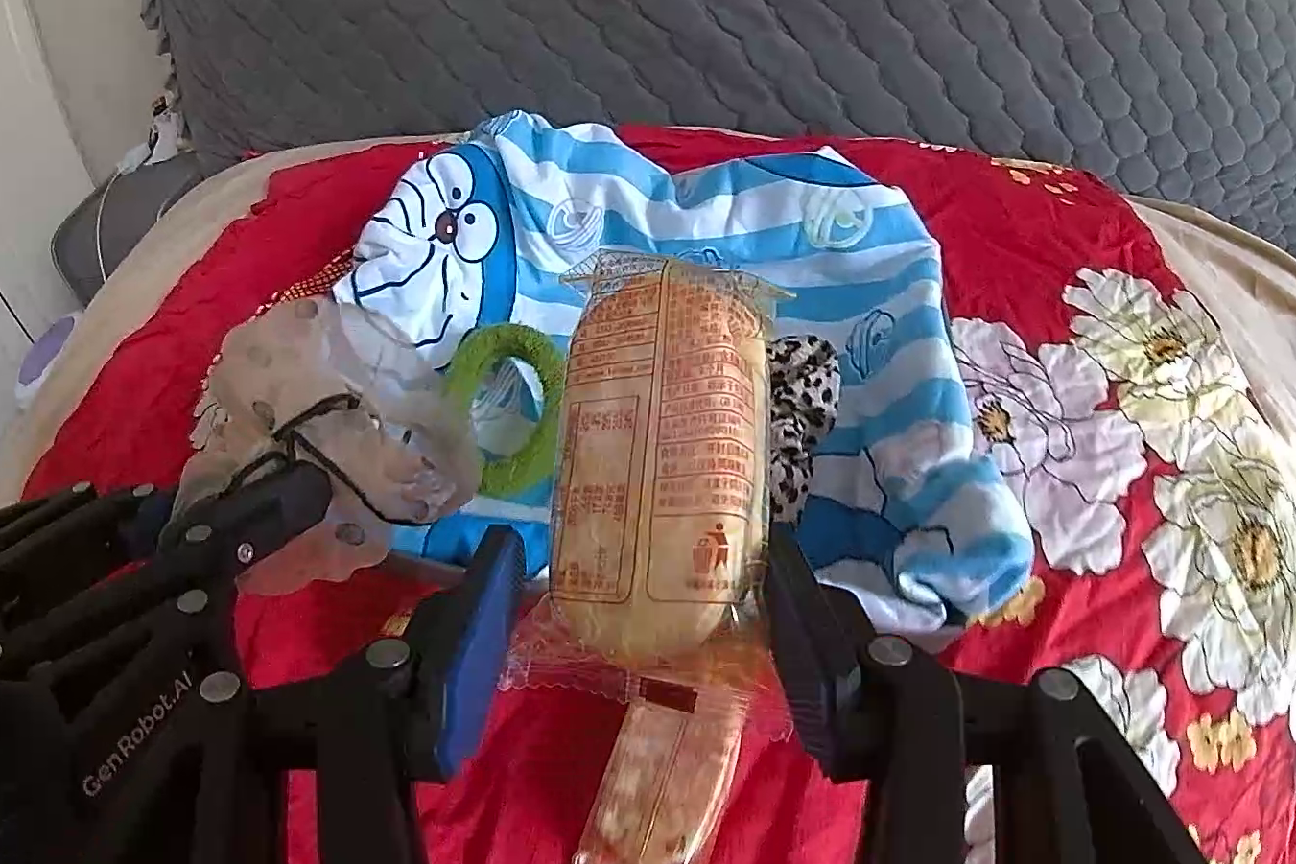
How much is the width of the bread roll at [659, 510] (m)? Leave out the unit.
0.04
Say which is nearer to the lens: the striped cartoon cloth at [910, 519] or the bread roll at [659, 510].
bread roll
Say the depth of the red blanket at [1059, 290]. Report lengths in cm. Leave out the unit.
31
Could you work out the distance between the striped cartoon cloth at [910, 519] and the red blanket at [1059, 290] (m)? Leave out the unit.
0.23
